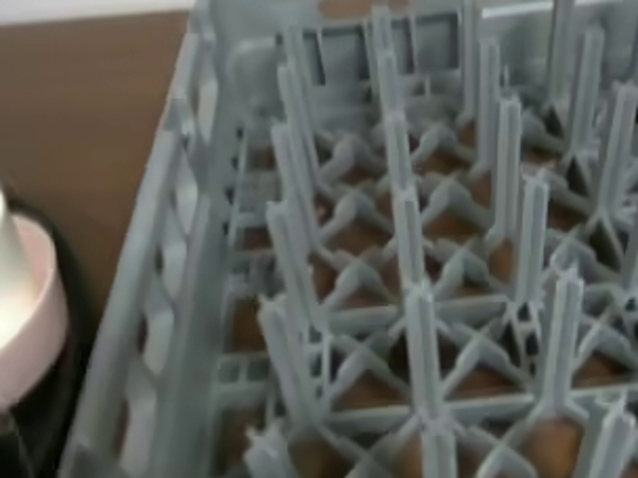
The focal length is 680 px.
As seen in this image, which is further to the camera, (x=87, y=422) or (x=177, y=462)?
(x=177, y=462)

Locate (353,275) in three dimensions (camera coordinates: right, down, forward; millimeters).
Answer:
(18, 19, 355)

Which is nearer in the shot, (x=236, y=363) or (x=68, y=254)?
(x=236, y=363)

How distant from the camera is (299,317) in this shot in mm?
332

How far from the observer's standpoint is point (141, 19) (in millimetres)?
650

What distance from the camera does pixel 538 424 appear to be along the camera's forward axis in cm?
29.7

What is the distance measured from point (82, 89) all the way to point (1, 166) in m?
0.103

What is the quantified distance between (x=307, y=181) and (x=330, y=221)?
0.029 metres

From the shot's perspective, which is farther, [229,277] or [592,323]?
[229,277]

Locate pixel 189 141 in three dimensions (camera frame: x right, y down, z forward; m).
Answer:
(-0.066, -0.050, 0.350)

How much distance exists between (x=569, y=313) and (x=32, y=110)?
474 millimetres

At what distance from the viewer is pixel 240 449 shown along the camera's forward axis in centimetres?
31.2

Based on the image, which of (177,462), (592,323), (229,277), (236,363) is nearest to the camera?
(177,462)

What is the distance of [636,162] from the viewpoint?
1.226 feet

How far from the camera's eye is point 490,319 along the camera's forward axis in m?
0.336

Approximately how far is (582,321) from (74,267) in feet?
0.896

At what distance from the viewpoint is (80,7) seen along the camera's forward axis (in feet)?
2.170

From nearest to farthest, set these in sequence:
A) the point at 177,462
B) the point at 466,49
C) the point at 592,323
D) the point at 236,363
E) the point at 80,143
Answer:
the point at 177,462
the point at 592,323
the point at 236,363
the point at 466,49
the point at 80,143

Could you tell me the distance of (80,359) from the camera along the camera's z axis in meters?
0.367

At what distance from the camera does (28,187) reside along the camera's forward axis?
489 millimetres

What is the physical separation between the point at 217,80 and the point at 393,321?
187 mm

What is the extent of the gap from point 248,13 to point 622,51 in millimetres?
250

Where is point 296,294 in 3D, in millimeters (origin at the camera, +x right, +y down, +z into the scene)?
(-10, 26, 325)
